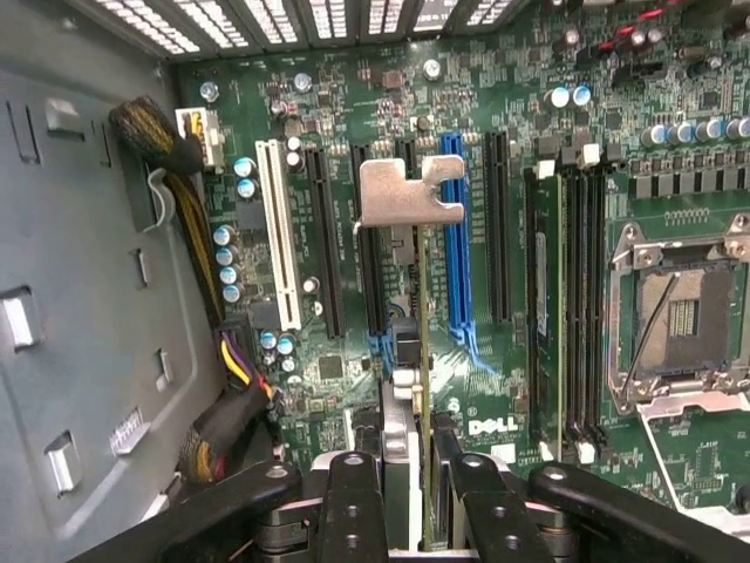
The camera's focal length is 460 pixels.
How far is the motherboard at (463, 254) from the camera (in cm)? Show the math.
Physical span ≈ 19.9 cm
Edges: (463, 38), (463, 440)
Span in pixels = 440 - 38 = 402 px
Depth = focal length · physical span / span in pixels = 460 · 19.9 / 402 = 22.8 cm
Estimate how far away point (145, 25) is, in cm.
15.4
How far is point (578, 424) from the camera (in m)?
0.244
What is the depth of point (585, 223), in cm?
22.3
